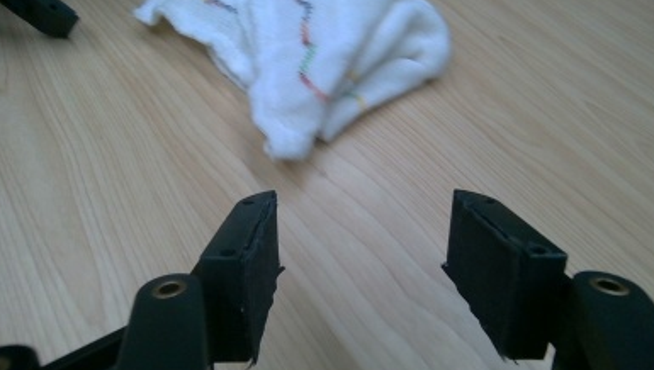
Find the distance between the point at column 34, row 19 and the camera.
I'd say 8 inches.
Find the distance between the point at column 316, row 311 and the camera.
I'd say 6 inches.
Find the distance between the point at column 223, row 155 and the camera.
I'd say 7 inches.
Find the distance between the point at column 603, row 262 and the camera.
I'd say 7 inches.
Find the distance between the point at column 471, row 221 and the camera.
I'd say 3 inches.
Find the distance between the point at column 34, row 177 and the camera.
I'd say 7 inches.
